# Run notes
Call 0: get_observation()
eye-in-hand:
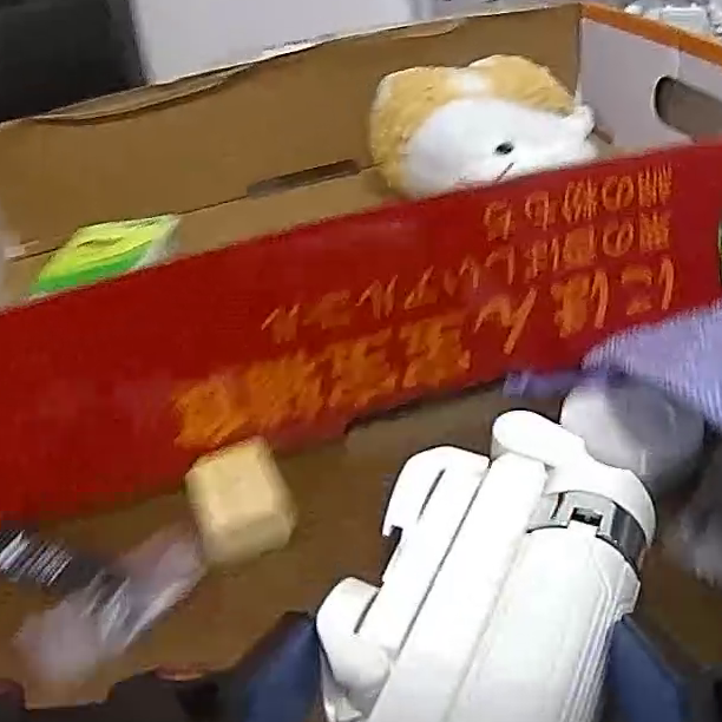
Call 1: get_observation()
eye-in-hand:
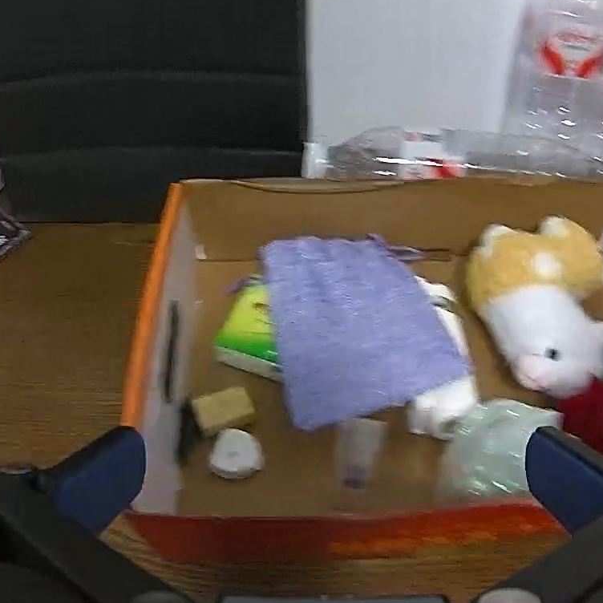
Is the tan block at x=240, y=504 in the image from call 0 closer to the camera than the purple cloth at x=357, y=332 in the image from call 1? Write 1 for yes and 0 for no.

1

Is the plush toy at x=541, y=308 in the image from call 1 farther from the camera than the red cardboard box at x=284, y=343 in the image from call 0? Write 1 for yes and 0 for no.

1

